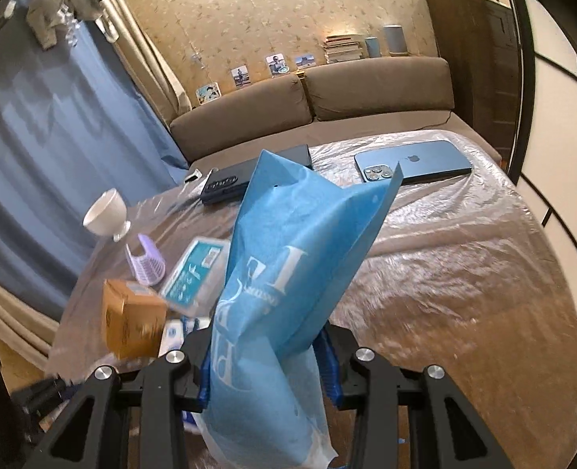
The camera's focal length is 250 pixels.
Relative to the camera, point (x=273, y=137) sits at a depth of 1455 millimetres.
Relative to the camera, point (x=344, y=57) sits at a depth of 1272 millimetres.
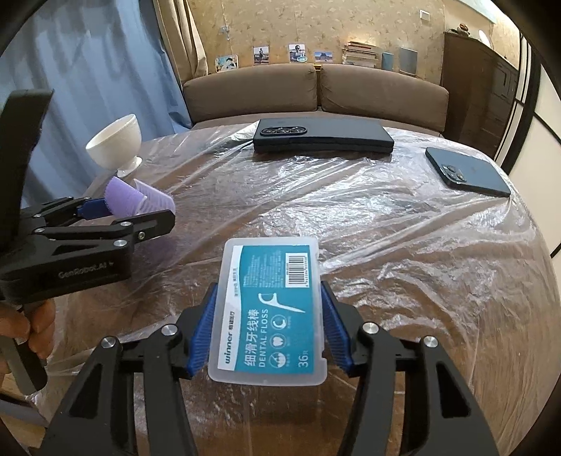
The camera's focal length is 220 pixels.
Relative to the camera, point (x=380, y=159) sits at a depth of 202 millimetres.
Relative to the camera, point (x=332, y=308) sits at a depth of 88 millimetres.
